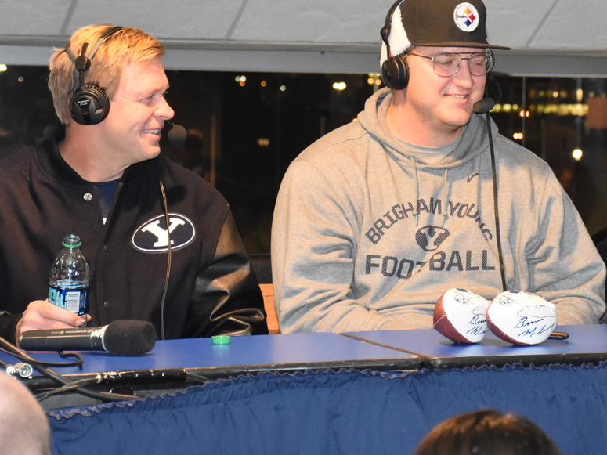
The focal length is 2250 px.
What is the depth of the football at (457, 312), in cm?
392.5
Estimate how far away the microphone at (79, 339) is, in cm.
369.0
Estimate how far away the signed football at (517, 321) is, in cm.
388.0
